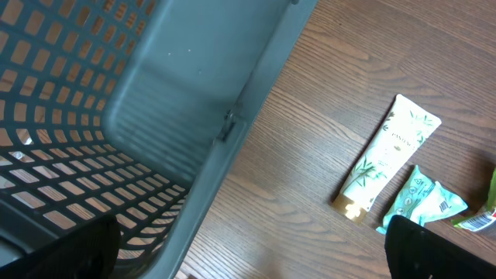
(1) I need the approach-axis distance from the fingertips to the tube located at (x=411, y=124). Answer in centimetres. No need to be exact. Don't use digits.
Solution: twenty-nine centimetres
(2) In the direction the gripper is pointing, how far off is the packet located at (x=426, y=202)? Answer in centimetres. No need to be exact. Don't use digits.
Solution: twenty-two centimetres
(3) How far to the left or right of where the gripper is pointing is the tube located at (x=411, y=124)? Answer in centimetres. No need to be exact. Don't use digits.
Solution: right: twenty-five centimetres
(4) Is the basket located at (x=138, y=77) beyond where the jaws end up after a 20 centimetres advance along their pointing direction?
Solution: yes
